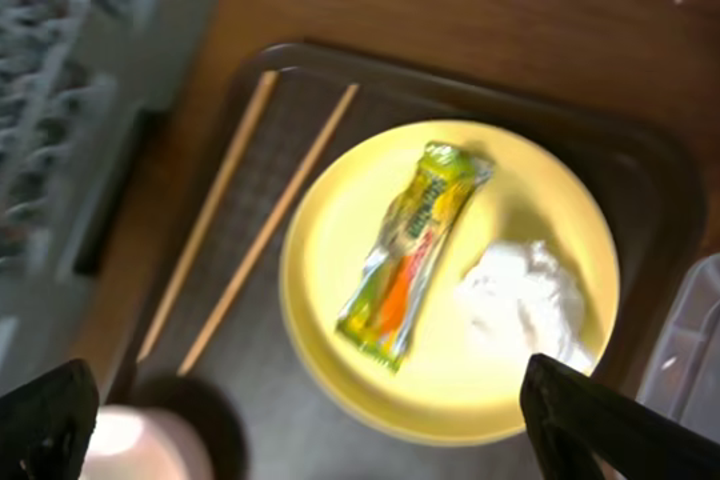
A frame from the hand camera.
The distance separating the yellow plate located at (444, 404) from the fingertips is 0.193 m.
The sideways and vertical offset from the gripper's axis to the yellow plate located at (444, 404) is 0.085 m right and 0.125 m down.
